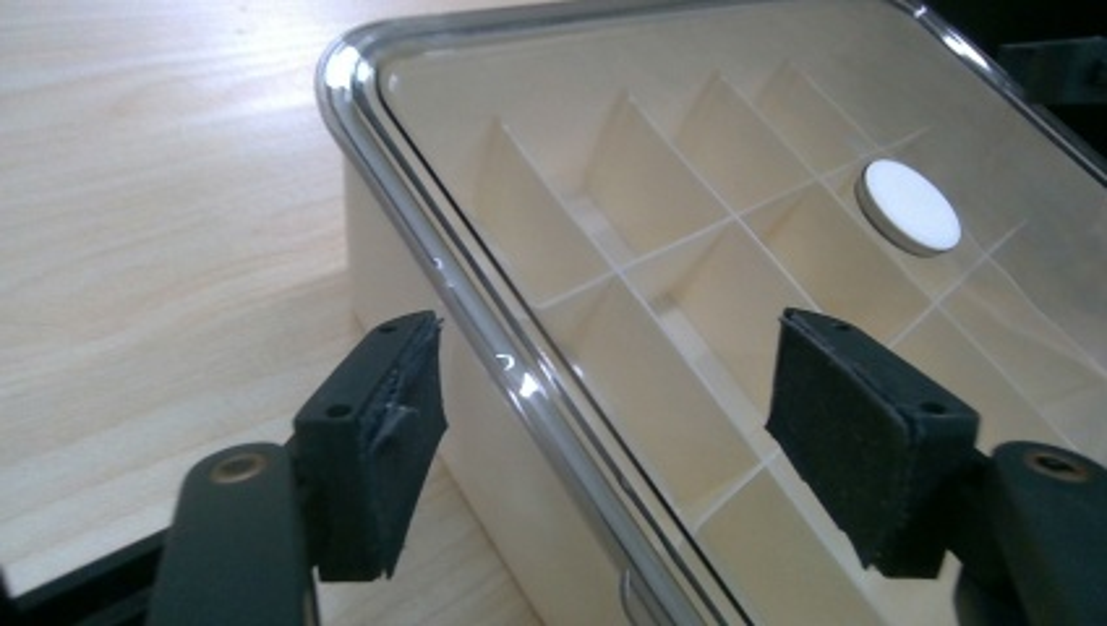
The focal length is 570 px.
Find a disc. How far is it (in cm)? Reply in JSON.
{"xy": [909, 204], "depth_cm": 17.3}
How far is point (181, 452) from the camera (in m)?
0.145
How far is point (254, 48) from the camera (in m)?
0.225
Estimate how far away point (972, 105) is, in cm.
26.4
